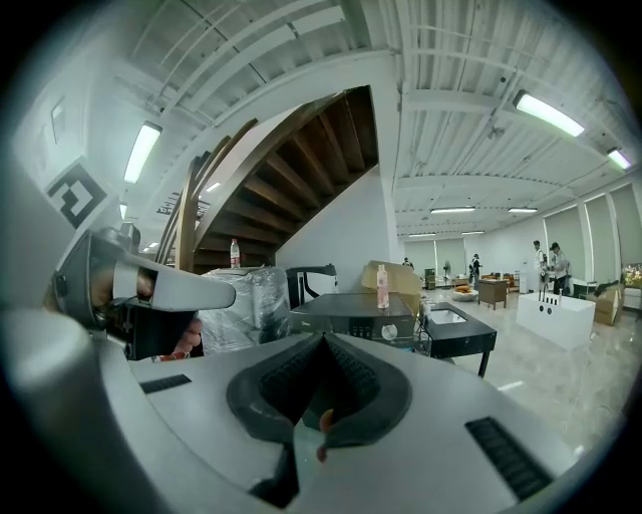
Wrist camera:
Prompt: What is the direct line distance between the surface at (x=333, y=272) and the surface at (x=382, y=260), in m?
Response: 0.72 m

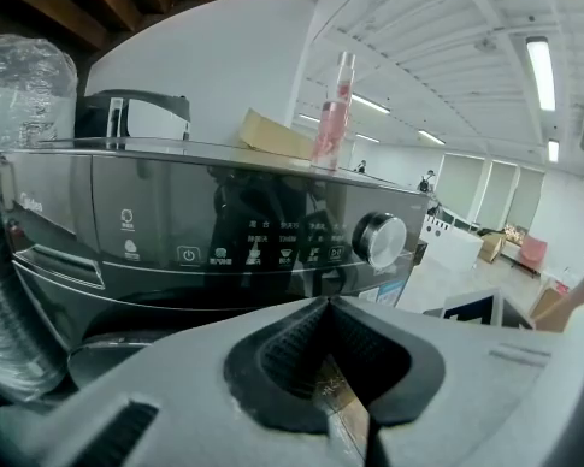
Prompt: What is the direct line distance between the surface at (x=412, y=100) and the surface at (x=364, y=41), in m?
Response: 1.80 m

